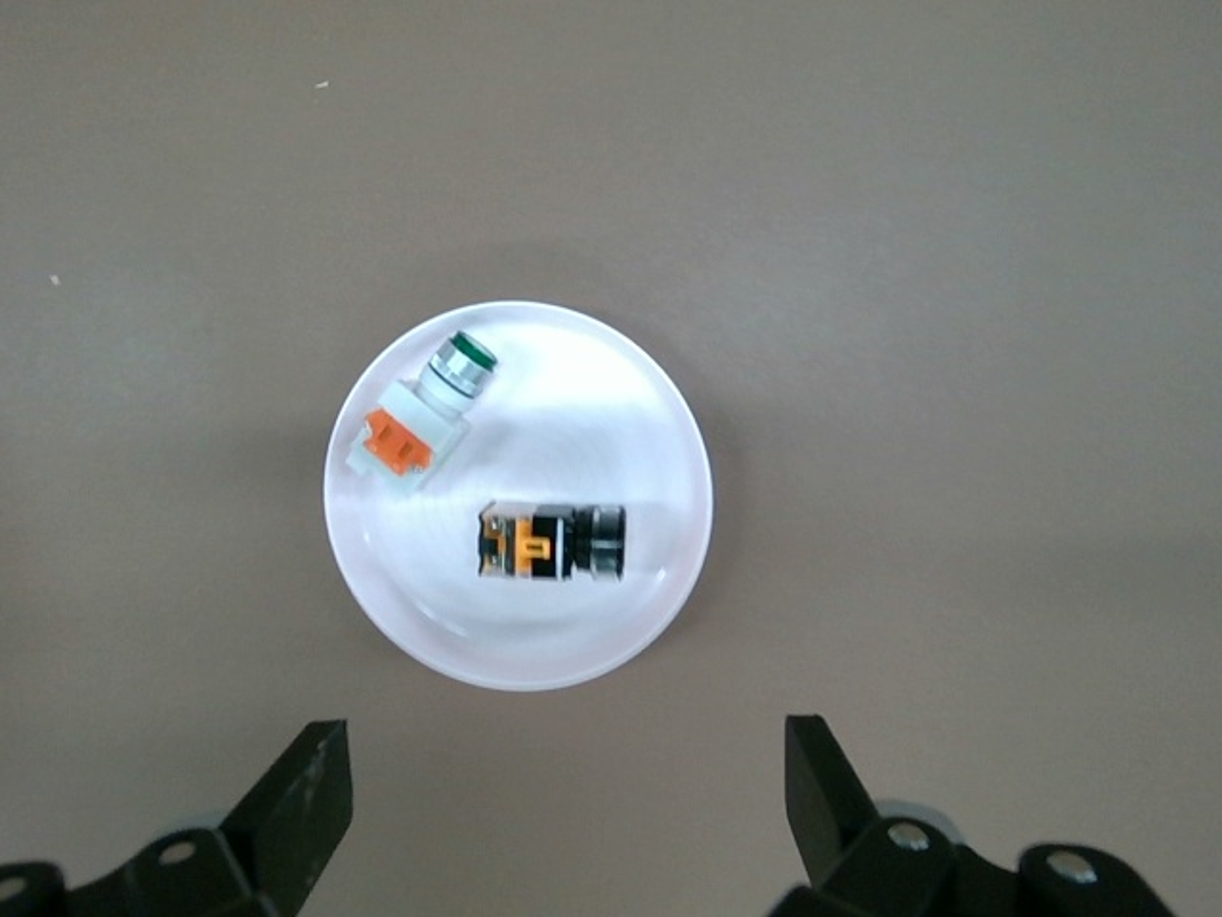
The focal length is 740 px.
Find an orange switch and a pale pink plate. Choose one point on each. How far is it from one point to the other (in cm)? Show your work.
Orange switch: at (550, 545), depth ≈ 33.0 cm
Pale pink plate: at (650, 392), depth ≈ 34.5 cm
Gap across the image ≈ 8.3 cm
Depth gap = 34.5 − 33.0 = 1.5 cm
Straight-line distance = √(gap across the image² + depth gap²) = √(8.3² + 1.5²) = 8.4 cm
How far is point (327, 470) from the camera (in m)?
0.348
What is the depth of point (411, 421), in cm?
33.4
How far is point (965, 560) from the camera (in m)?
0.353
